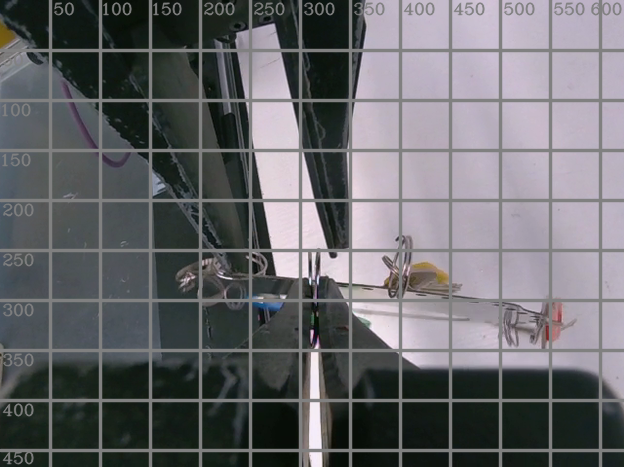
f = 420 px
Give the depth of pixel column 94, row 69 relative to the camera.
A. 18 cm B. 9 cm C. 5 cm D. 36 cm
B. 9 cm
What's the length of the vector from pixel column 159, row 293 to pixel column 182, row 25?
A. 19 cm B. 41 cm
B. 41 cm
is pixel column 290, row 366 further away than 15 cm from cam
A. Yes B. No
B. No
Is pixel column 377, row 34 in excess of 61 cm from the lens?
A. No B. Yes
A. No
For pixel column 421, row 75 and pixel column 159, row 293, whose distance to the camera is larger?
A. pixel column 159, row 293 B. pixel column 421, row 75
A. pixel column 159, row 293
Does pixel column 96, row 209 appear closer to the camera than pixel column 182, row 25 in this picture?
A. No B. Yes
A. No
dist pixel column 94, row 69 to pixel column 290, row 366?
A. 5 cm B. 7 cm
B. 7 cm
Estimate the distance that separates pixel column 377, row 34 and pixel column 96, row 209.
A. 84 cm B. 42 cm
B. 42 cm
